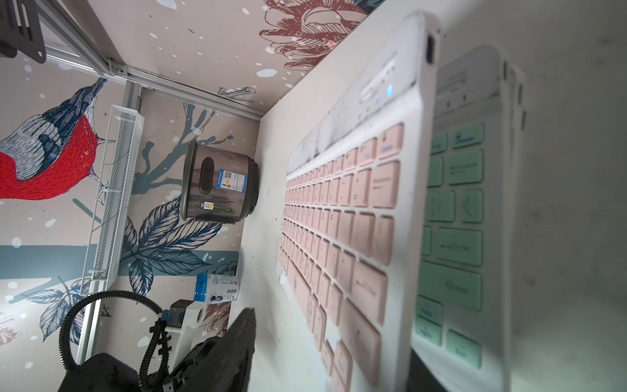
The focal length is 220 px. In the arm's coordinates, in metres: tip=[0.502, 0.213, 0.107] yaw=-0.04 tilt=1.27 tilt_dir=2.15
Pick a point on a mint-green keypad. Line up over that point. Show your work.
Mint-green keypad: at (450, 209)
Where the gripper would land: (443, 315)
Error right in the image: about 0.037 m
Error up in the image: about 0.046 m
Image right, in the arm's axes = (cos(yaw), sin(yaw)) = (cos(-0.04), sin(-0.04)) = (0.999, -0.040)
Image up, in the arm's axes = (-sin(yaw), cos(yaw)) = (0.040, 0.999)
Move = error right * image right + error up * image up = 0.037 * (0.999, -0.040) + 0.046 * (0.040, 0.999) = (0.039, 0.044) m
Goal = tip + move = (0.502, 0.213) + (0.039, 0.044) = (0.541, 0.257) m
Distance to move = sqrt(0.039^2 + 0.044^2) = 0.059 m
Lined up already (within 0.02 m)? 0.059 >= 0.02, so no
